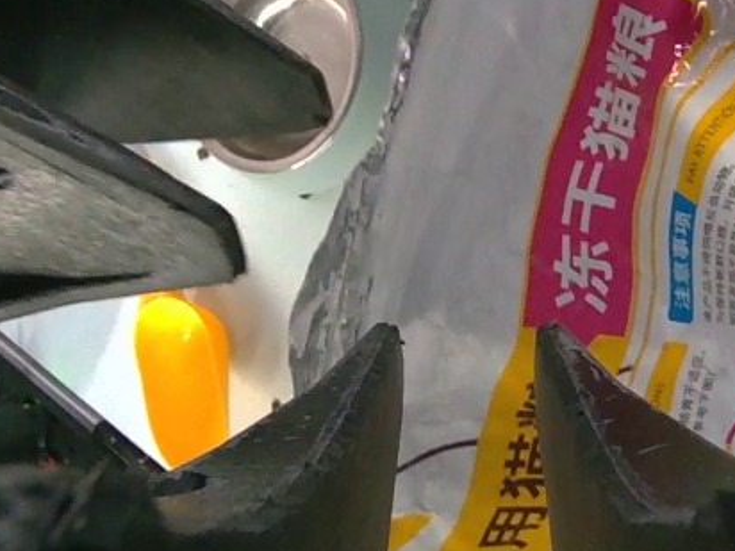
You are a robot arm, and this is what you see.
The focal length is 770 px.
Is the spot at column 15, row 346 located more distant from the camera compared to the spot at column 584, row 314? (Y/N)
Answer:
Y
The spot at column 580, row 279 closer than 300 mm to the lens? (Y/N)
Answer:
Y
Distance of the spot at column 696, row 116 relative to the spot at column 584, row 314?
Answer:
56 mm
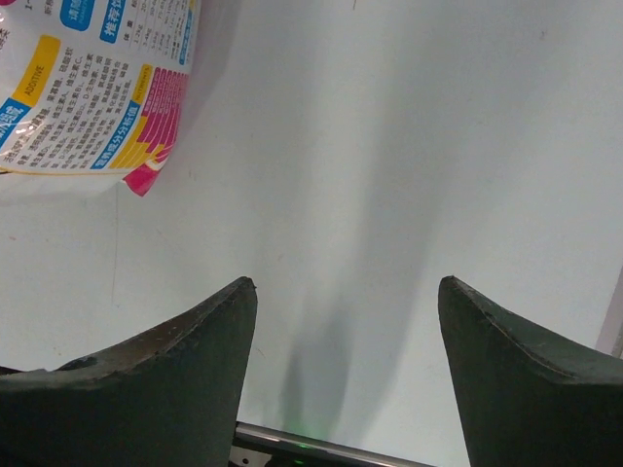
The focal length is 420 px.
Is the spot at column 87, row 125 located more distant from the camera compared to the spot at column 18, row 315? (Y/N)
Answer:
N
The spot at column 406, row 202 closer than 700 mm to the lens? (Y/N)
Answer:
Y
Distance of the spot at column 406, row 202 relative to the spot at column 308, row 43?
Answer:
145 mm
